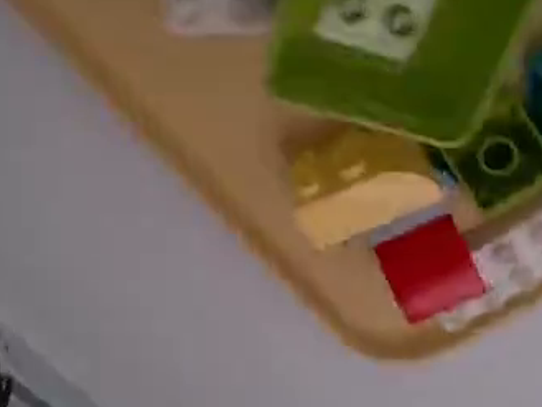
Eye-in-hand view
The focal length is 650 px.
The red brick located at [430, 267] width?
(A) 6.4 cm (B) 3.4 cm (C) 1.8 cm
(B) 3.4 cm
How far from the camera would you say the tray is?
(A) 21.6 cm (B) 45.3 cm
(A) 21.6 cm
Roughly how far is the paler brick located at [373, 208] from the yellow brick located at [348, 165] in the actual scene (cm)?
1.7 cm
